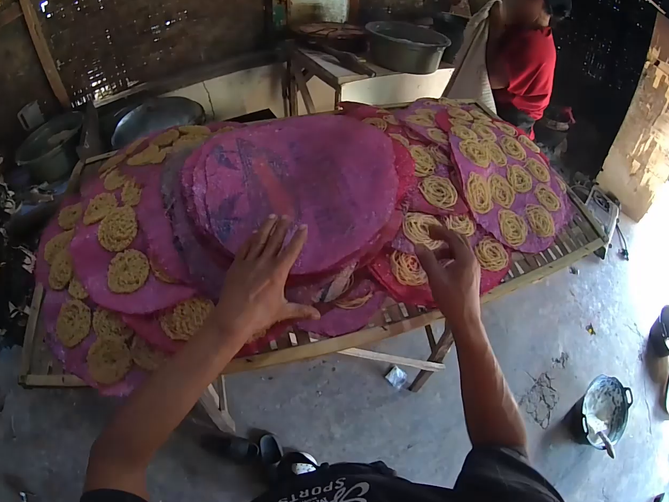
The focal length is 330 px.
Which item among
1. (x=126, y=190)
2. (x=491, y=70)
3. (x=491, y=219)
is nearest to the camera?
(x=126, y=190)

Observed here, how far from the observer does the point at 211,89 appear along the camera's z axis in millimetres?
1482

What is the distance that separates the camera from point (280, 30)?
1427 millimetres

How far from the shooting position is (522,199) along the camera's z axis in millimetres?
614

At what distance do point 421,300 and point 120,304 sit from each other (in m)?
0.46

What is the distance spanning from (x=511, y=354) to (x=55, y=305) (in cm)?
170.9

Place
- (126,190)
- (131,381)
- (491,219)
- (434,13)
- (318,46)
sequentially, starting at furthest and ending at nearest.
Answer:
(434,13) → (318,46) → (491,219) → (126,190) → (131,381)

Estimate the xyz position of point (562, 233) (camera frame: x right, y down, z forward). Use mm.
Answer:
(492, -26, 577)

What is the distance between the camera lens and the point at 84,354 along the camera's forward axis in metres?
0.37

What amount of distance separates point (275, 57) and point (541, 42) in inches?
51.32

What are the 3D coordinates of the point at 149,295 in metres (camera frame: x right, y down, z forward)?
(-0.270, 0.071, 0.427)

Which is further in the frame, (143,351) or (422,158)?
(422,158)

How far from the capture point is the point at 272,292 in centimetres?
38.9

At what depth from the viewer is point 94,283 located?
42.1 centimetres

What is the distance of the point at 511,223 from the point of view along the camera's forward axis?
577 millimetres

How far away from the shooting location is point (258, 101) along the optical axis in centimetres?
166.5

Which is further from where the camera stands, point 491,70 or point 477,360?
point 491,70

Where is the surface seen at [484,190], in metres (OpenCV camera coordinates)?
(0.297, -0.112, 0.588)

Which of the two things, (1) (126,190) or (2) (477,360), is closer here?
(2) (477,360)

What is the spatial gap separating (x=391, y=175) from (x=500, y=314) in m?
1.32

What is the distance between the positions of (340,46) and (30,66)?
4.760ft

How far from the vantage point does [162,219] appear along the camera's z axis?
0.47m

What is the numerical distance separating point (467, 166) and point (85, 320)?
2.394ft
